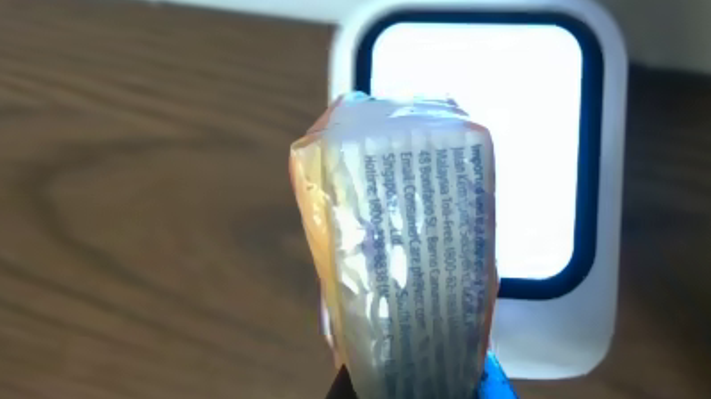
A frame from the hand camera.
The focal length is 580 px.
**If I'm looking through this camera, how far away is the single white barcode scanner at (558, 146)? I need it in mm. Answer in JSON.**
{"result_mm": 164}

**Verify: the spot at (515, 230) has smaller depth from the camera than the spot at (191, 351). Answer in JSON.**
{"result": true}

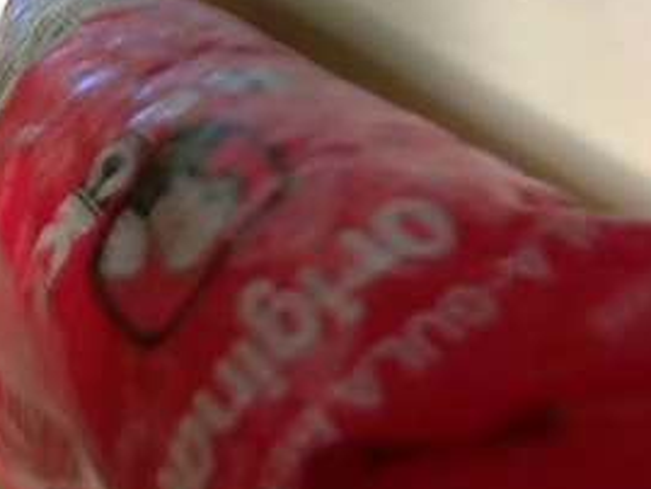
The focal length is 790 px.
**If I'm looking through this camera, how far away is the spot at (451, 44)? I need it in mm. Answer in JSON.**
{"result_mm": 519}

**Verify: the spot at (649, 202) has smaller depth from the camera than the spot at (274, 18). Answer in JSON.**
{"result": false}

